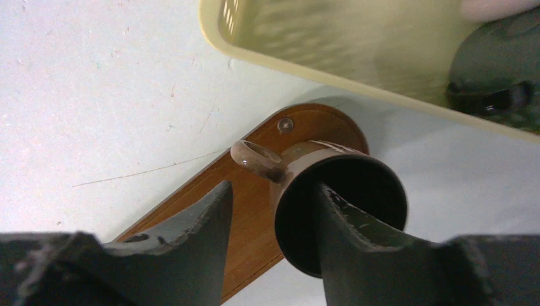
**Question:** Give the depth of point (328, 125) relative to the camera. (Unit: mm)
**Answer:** ~209 mm.

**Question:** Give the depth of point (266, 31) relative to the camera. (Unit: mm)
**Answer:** ~212 mm.

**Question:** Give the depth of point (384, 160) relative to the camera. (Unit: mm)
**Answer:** ~249 mm.

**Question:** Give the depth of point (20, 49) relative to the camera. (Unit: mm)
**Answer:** ~196 mm.

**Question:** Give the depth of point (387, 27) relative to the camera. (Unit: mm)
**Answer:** ~222 mm.

